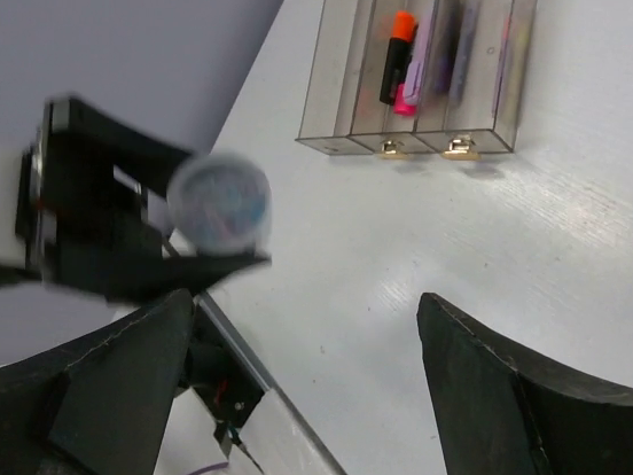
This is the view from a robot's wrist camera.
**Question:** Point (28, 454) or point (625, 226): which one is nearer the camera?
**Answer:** point (28, 454)

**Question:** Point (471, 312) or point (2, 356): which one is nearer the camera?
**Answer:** point (471, 312)

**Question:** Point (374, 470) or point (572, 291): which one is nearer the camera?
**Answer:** point (572, 291)

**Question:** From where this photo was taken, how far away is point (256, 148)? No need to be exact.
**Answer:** about 691 mm

